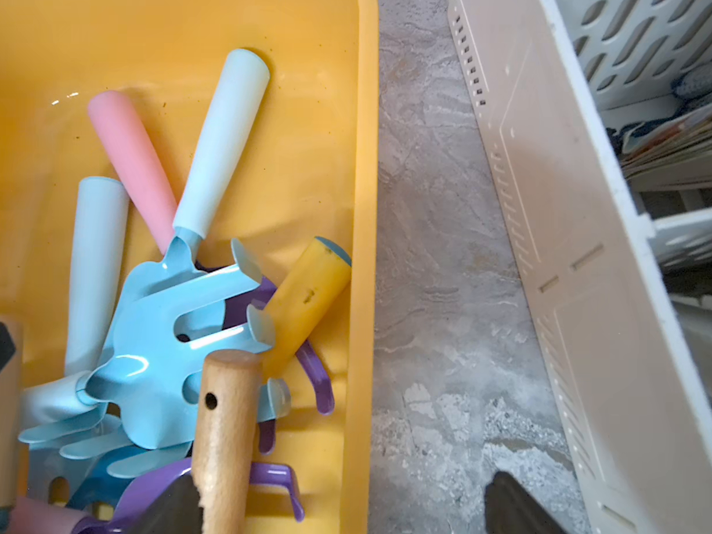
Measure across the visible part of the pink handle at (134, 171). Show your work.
Actual span ≈ 2.3 cm
Edge pixels: (120, 179), (158, 160)
Span in the image = sqrt((158 - 120)^2 + (179 - 160)^2) = 42 px
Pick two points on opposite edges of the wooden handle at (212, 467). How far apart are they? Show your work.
Actual span ≈ 2.1 cm
Edge pixels: (192, 465), (248, 472)
Span in the image = sqrt((248 - 192)^2 + (472 - 465)^2) = 56 px
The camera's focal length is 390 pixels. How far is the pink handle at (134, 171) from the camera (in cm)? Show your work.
Distance from the camera = focal length * actual span / span in the image = 390 * 2.3 / 42 = 21.4 cm
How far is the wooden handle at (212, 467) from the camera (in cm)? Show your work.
Distance from the camera = focal length * actual span / span in the image = 390 * 2.1 / 56 = 14.6 cm
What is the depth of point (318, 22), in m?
0.197
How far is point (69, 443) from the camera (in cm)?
18.3
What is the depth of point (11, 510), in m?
0.149
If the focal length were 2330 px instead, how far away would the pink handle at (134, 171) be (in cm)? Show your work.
Distance from the camera = focal length * actual span / span in the image = 2330 * 2.3 / 42 = 127.6 cm
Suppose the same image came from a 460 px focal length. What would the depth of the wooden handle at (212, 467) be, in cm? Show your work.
Distance from the camera = focal length * actual span / span in the image = 460 * 2.1 / 56 = 17.2 cm
